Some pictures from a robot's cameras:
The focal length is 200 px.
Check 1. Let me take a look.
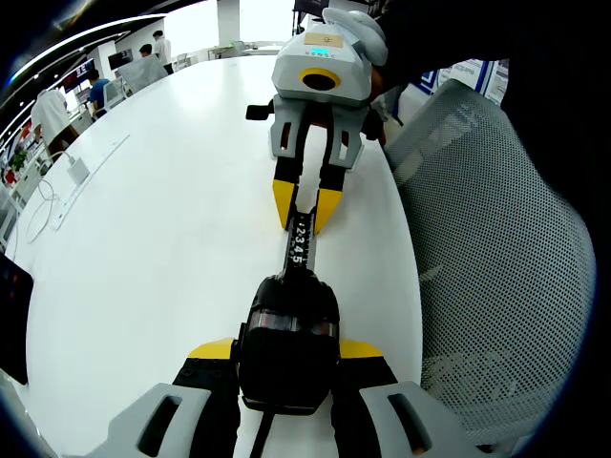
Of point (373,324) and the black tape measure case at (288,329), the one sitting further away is point (373,324).
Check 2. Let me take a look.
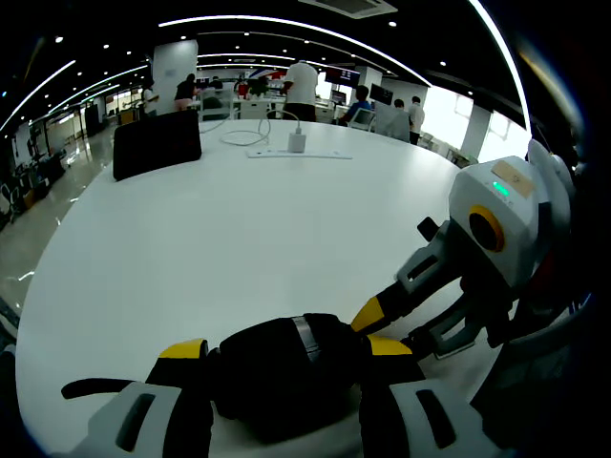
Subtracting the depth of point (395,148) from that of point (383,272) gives -26 inches.
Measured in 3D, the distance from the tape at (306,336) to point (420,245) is 11 inches.
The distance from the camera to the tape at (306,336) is 3 inches.
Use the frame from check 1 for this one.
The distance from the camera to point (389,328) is 6 inches.
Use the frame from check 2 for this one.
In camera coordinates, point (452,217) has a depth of 4 inches.
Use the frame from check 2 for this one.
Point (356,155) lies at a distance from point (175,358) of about 27 inches.
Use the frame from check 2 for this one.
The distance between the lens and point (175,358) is 3 inches.
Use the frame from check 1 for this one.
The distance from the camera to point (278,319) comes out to 3 inches.
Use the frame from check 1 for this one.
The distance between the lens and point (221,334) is 6 inches.
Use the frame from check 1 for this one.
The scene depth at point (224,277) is 7 inches.
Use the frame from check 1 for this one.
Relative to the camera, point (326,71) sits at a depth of 4 inches.
